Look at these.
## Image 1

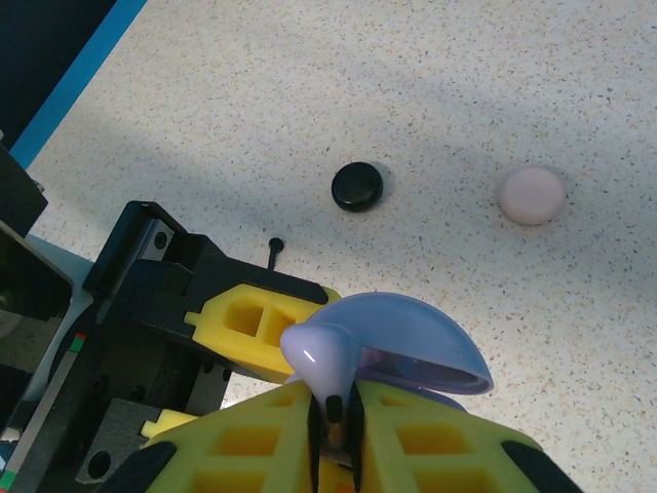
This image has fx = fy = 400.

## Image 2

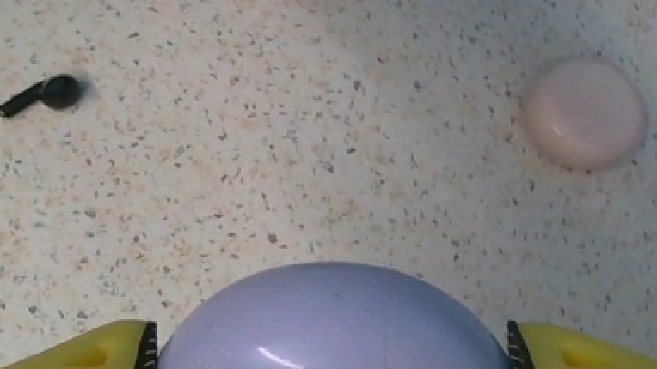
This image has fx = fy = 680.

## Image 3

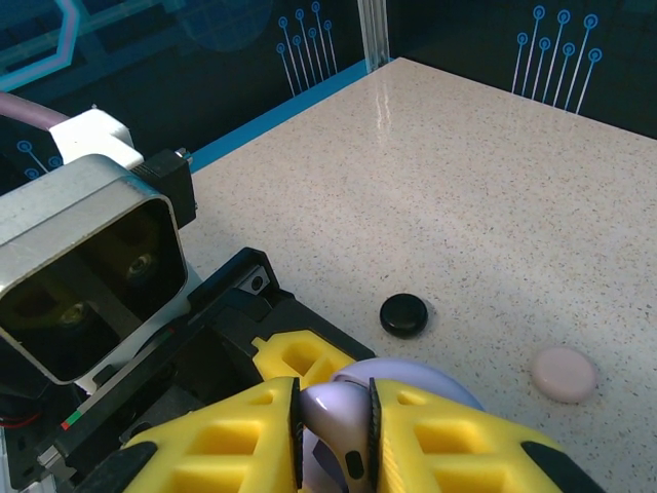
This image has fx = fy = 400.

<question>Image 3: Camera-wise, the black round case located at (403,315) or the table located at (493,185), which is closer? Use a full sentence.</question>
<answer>Between the table located at (493,185) and the black round case located at (403,315), the nearer to the camera turns out to be the black round case.</answer>
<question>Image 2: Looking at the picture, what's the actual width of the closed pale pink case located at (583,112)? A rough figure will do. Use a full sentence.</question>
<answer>The estimated width of the closed pale pink case located at (583,112) is 5 centimetres.</answer>
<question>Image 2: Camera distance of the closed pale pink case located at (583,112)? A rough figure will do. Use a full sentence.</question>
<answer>From the lens, the closed pale pink case located at (583,112) is about 28 centimetres away.</answer>
